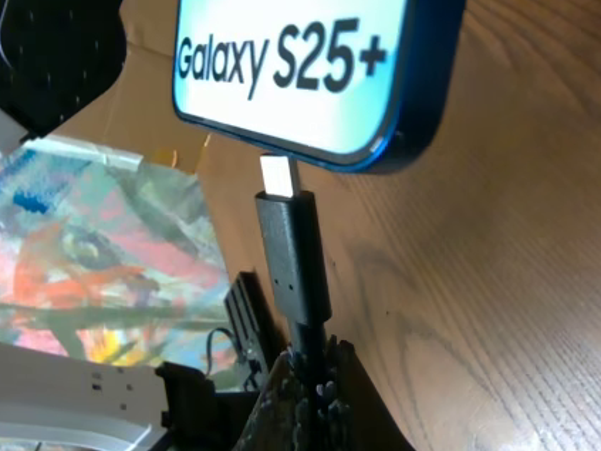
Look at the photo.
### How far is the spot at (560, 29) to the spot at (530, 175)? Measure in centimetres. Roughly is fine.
11

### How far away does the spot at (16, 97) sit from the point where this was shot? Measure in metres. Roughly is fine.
0.18

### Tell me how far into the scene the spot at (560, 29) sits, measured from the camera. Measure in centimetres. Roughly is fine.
32

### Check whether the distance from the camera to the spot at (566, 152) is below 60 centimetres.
yes

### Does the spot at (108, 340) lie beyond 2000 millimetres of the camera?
no

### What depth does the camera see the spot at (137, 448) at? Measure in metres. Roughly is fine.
0.38

